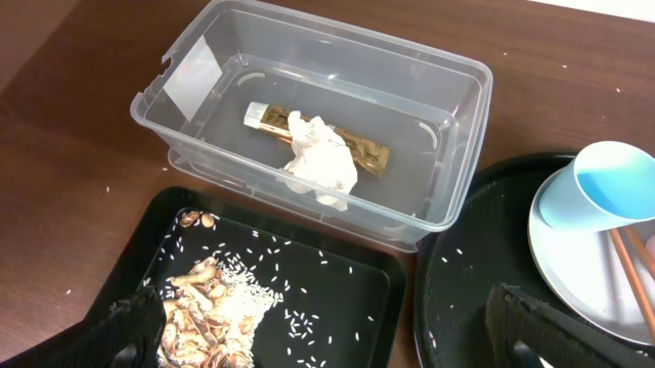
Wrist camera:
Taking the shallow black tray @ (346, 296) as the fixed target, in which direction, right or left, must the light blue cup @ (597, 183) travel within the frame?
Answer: Left
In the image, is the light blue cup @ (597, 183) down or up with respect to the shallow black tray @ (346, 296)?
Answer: Up
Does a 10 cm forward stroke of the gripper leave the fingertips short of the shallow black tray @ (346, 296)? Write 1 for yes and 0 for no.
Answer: 1
